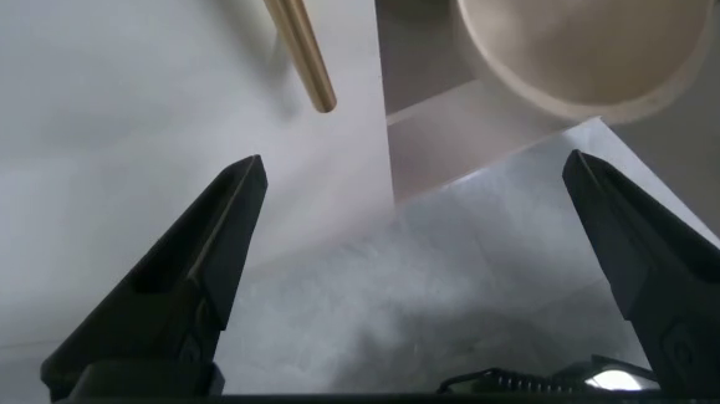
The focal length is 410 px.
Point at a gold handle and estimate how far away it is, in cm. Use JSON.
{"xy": [301, 29], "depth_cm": 14.0}
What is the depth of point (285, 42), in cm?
14.6
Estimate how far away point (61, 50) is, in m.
0.126
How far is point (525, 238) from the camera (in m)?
0.681
